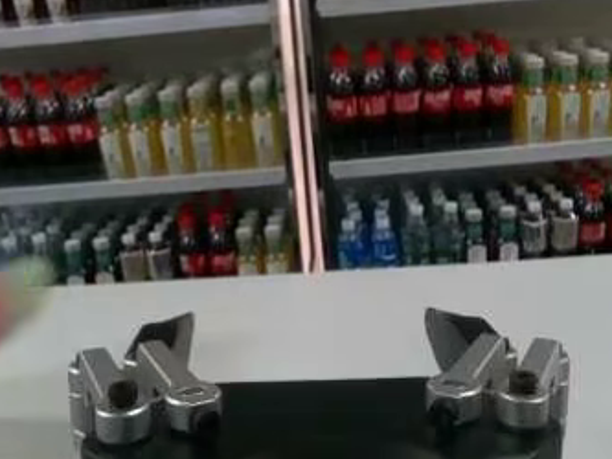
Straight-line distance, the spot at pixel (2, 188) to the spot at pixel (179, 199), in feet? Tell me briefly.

Close to 1.5 ft.

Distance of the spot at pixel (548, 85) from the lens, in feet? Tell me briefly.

About 4.4 ft.

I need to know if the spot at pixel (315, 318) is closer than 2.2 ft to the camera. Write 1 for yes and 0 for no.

1

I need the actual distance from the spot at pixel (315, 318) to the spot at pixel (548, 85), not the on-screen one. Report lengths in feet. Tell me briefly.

That's roughly 3.5 ft.

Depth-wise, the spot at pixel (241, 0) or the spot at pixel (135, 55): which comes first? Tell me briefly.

The spot at pixel (241, 0) is nearer the lens.

